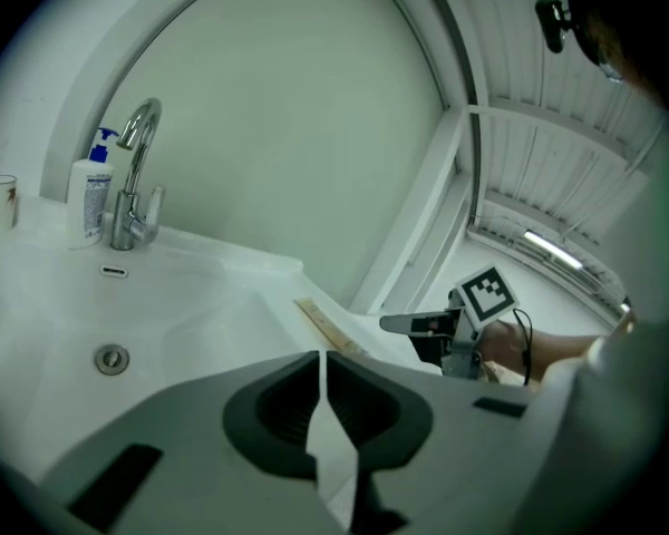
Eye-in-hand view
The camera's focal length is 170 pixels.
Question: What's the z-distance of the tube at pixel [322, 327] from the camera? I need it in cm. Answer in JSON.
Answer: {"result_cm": 35}

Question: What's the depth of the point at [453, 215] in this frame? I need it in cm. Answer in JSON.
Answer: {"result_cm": 185}

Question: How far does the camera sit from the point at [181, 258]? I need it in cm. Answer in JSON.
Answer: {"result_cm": 28}

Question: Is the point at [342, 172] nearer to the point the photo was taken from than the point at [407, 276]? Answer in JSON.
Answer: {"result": true}

